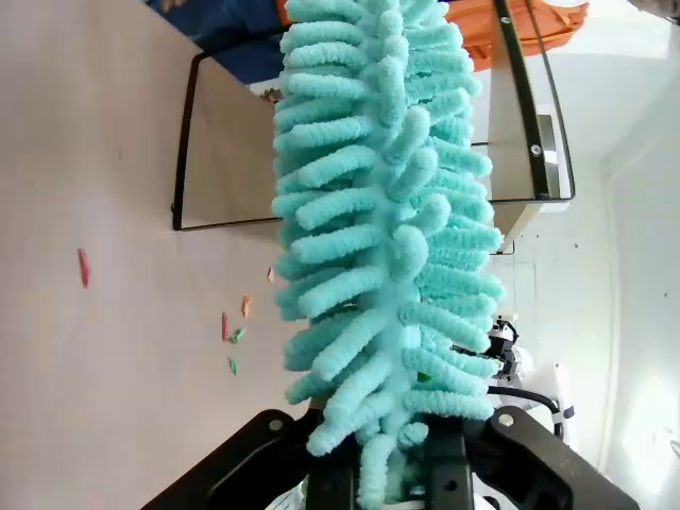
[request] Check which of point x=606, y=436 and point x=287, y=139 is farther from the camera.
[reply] point x=606, y=436
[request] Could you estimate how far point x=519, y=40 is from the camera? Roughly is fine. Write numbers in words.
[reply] eleven inches
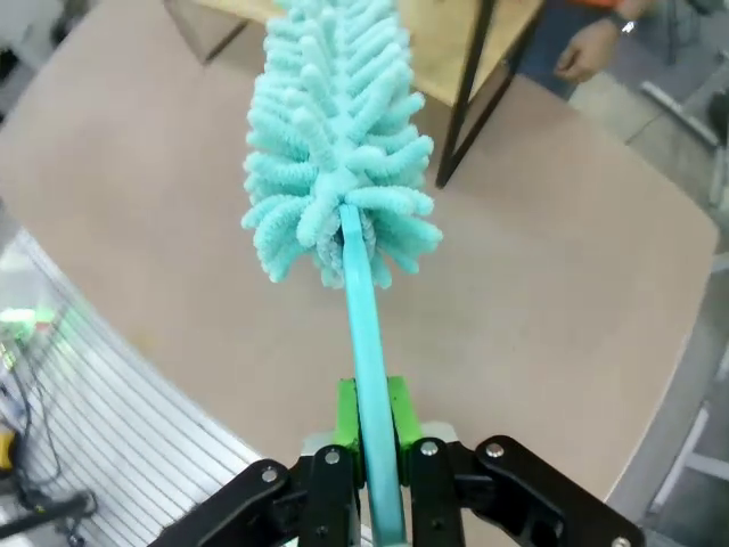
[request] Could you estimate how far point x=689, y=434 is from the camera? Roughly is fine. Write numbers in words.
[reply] forty-seven inches
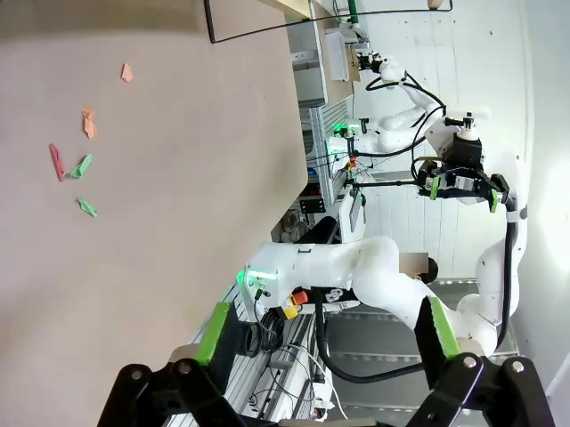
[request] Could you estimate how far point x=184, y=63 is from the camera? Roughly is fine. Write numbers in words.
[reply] fifteen inches
